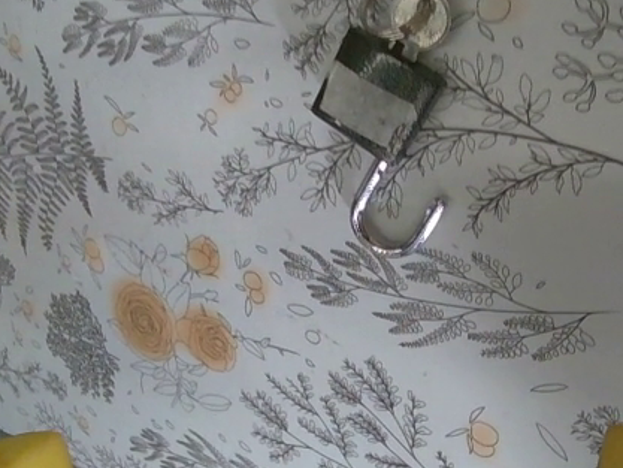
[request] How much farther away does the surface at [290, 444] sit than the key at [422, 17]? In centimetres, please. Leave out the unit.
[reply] 8.0
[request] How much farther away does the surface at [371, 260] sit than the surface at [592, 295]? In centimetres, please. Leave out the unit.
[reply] 3.7
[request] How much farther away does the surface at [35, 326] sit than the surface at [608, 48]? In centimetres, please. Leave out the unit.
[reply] 19.1
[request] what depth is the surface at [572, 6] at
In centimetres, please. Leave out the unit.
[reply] 14.3
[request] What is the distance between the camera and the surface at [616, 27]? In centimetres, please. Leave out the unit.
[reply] 13.9
